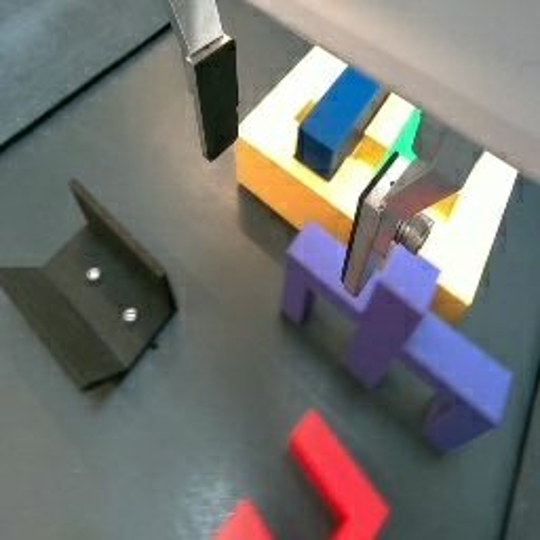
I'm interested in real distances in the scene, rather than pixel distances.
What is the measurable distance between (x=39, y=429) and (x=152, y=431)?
0.288 ft

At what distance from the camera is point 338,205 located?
0.280 m

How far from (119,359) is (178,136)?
0.699 feet

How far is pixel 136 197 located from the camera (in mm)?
350

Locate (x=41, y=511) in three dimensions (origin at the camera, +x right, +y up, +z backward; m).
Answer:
(-0.157, -0.128, -0.229)

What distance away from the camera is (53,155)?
37.2 centimetres

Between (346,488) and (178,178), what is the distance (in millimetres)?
279

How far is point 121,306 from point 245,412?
130mm

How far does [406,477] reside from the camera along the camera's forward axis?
0.245m

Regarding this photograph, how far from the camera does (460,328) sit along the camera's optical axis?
0.296m

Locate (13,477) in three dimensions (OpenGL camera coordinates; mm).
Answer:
(-182, -114, -238)

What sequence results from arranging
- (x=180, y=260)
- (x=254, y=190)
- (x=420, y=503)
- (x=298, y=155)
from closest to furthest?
(x=420, y=503) → (x=298, y=155) → (x=180, y=260) → (x=254, y=190)

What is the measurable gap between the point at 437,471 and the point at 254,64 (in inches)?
16.27

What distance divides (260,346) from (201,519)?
10.7 centimetres

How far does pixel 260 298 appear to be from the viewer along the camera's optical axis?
30.3 cm

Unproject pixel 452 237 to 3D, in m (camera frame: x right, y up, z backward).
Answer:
(0.155, 0.020, -0.268)

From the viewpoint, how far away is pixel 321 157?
0.918 ft

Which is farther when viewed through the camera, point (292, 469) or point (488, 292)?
point (488, 292)

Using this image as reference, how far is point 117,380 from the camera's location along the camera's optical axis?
0.268 m

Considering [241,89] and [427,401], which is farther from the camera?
[241,89]

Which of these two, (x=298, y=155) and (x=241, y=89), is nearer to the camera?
(x=298, y=155)

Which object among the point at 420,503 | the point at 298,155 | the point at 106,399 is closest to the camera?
the point at 420,503

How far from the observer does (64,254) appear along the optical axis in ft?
1.017
